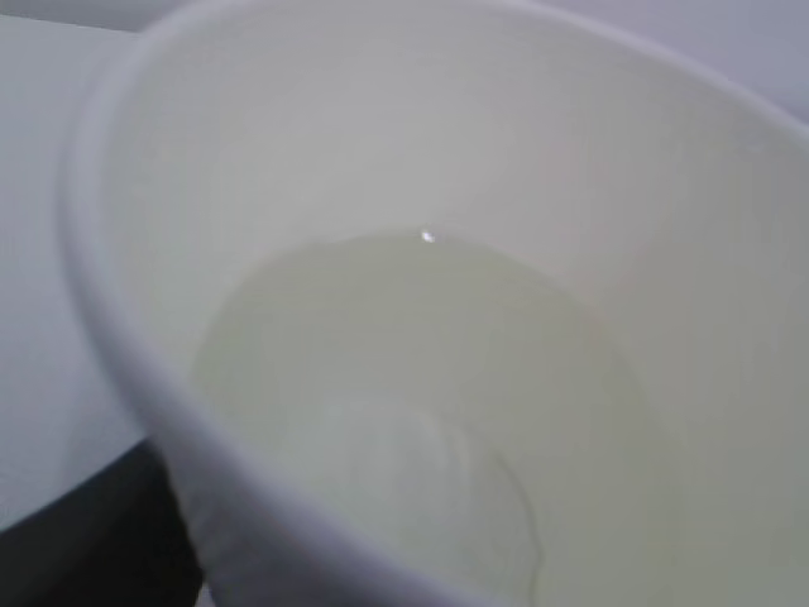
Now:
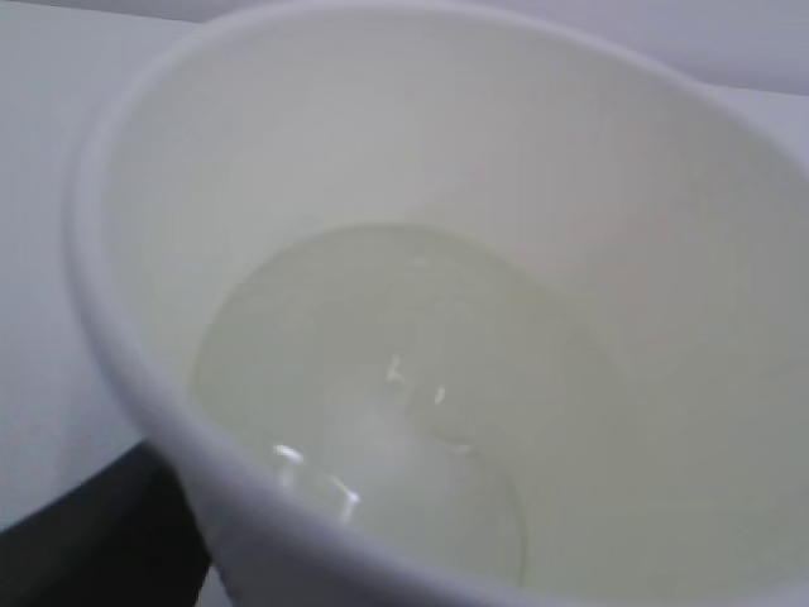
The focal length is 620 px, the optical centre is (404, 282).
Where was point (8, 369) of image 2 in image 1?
[21, 418]
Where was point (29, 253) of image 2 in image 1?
[51, 288]
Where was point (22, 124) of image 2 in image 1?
[51, 148]
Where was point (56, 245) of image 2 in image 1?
[80, 280]
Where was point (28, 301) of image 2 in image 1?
[47, 341]
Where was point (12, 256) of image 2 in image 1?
[33, 290]
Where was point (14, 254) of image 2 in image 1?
[35, 289]
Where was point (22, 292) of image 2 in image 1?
[41, 331]
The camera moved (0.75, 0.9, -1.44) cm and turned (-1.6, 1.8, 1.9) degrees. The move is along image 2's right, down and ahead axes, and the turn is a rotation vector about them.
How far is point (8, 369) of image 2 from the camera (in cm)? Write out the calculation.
In image 1: (21, 418)
Lens distortion: small
Without the rotation = (21, 418) rotated by (1.6, -1.8, -1.9) degrees = (1, 416)
Shift in y = 416 - 369 = 47 px
Pixels from centre = 416 - 282 = 134 px
Depth = (focal length * move down - pixels from centre * move ahead) / shift = (620 * 0.9 - 134 * (-1.44)) / 47 = (558 - (-192.96)) / 47 = 750.96 / 47 = 16.0 cm
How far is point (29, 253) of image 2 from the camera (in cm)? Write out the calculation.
In image 1: (51, 288)
Lens distortion: small
Without the rotation = (51, 288) rotated by (1.6, -1.8, -1.9) degrees = (25, 283)
Shift in y = 283 - 253 = 30 px
Pixels from centre = 283 - 282 = 1 px
Depth = (focal length * move down - pixels from centre * move ahead) / shift = (620 * 0.9 - 1 * (-1.44)) / 30 = (558 - (-1.44)) / 30 = 559.44 / 30 = 18.6 cm
